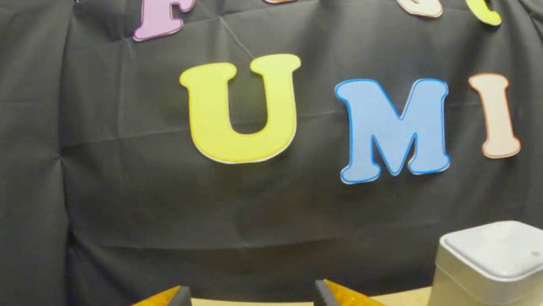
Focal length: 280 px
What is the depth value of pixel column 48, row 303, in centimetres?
52.0 cm
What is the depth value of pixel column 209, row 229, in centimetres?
67.0 cm
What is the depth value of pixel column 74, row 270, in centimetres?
67.7 cm
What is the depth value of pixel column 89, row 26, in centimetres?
71.9 cm
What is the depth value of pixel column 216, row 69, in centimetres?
69.0 cm
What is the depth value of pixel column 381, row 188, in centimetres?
65.4 cm
